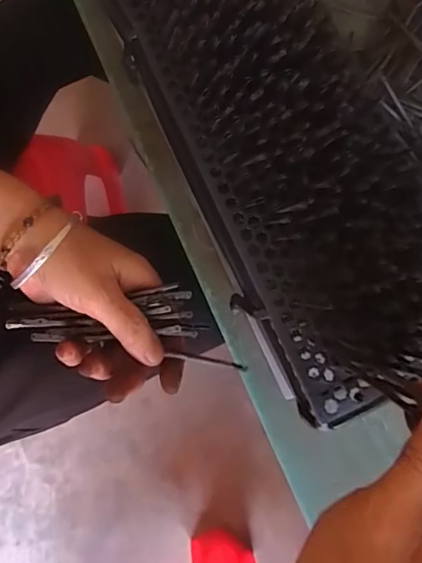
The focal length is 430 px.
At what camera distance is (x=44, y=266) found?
255mm

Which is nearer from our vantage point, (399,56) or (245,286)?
(245,286)

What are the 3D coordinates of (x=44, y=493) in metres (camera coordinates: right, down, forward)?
(-0.362, 0.400, 1.021)

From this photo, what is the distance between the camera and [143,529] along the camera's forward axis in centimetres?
104.4

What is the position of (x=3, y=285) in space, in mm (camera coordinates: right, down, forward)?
(-193, 0, 387)

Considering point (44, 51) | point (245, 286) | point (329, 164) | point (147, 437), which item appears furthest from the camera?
point (147, 437)

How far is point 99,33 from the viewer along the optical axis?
13.44 inches

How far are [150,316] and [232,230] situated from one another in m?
0.08

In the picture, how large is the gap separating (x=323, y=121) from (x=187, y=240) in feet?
0.52

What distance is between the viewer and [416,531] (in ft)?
0.78

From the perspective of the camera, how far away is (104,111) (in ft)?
3.09

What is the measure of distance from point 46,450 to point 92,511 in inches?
5.74

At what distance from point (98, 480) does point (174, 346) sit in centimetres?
82.2

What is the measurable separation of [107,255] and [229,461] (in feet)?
2.74

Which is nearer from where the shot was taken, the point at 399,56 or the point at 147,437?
the point at 399,56

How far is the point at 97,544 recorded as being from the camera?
41.01 inches

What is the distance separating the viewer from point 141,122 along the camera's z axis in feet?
1.19

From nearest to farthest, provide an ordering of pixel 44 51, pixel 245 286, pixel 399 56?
pixel 245 286, pixel 399 56, pixel 44 51

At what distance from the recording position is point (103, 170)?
77.4 cm

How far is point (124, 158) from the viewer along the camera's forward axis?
930 millimetres

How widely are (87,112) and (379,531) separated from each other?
0.94 meters

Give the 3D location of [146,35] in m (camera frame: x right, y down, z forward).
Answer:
(-0.047, -0.179, 0.272)
